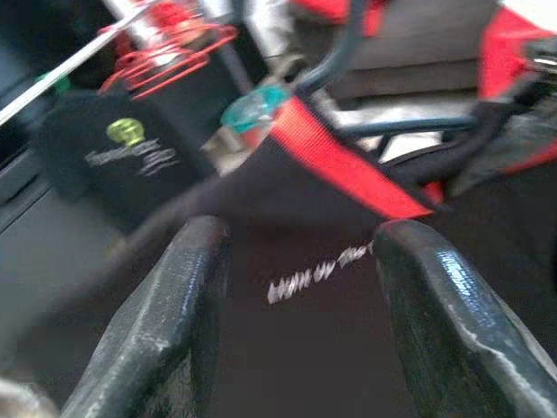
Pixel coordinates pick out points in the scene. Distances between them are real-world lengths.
How far off is pixel (59,122) from pixel (434,280)? Answer in a sentence.
=> I'd say 1010 millimetres.
Please verify whether the lens is less than 500 millimetres from pixel (59,122). Reply YES or NO.
=> NO
Tell me: pixel (121,148) or pixel (434,280), which is nearer the camera? Answer in a sentence.
=> The nearer one is pixel (434,280).
